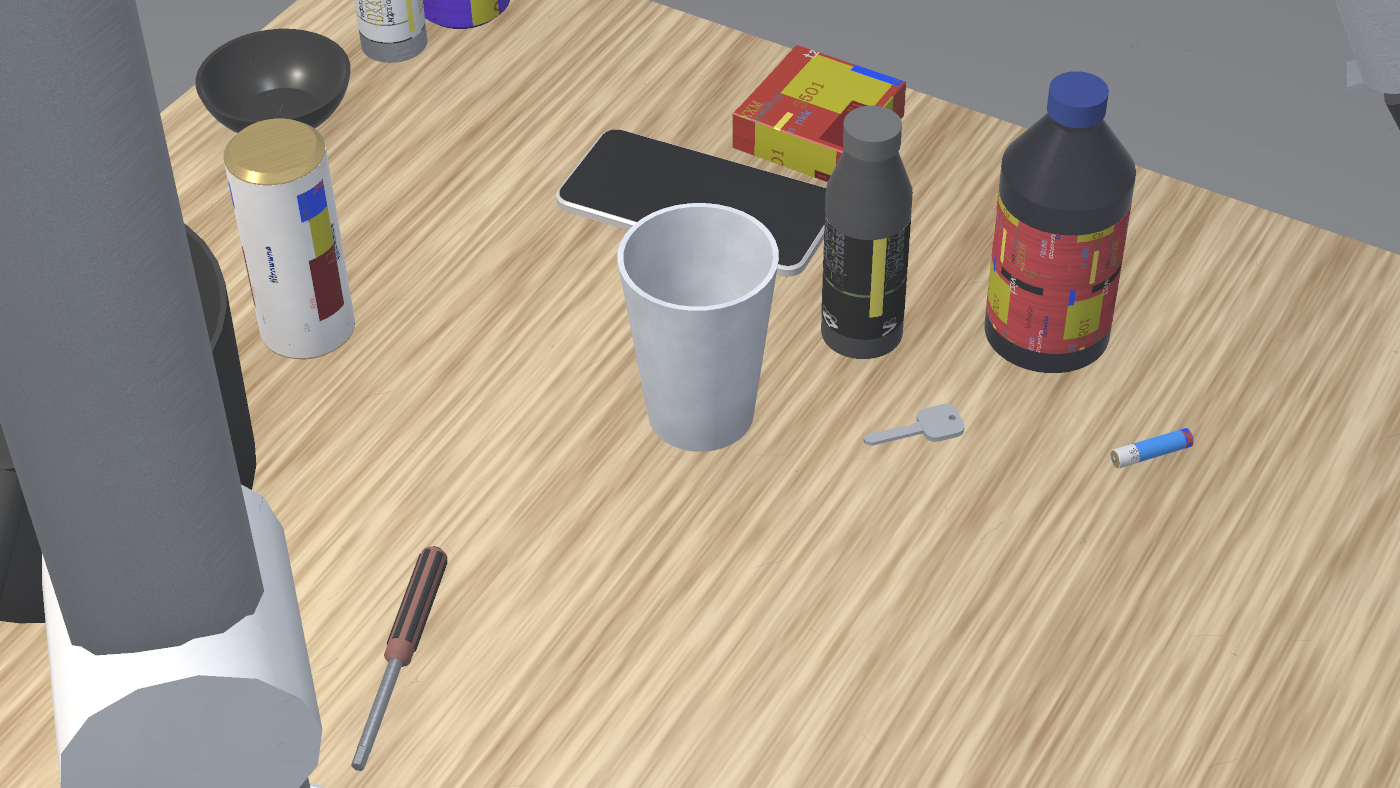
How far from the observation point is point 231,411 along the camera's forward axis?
1.128 meters

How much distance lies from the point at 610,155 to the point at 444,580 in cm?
33.6

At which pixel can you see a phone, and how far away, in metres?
[686, 175], 1.342 metres

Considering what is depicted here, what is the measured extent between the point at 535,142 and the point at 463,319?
16.2cm

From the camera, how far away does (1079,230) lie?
3.799ft

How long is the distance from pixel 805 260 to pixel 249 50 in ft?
1.278

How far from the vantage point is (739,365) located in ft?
3.763

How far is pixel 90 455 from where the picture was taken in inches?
28.35

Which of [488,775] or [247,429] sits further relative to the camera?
[247,429]

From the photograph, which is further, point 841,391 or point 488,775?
point 841,391

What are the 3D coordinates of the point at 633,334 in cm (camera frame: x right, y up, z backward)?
(-3.4, 3.1, -115.4)

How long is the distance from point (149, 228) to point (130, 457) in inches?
3.38

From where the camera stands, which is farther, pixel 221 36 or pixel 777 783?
pixel 221 36

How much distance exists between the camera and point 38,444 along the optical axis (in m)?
0.721

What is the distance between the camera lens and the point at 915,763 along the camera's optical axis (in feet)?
3.446

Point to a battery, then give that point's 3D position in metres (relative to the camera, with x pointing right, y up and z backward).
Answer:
[1152,448], at (0.238, -0.029, -1.178)

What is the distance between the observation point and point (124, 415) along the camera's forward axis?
2.335 feet

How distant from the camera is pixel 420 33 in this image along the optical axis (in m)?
1.437

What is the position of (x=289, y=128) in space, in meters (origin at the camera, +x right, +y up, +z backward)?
(-0.216, 0.139, -1.177)
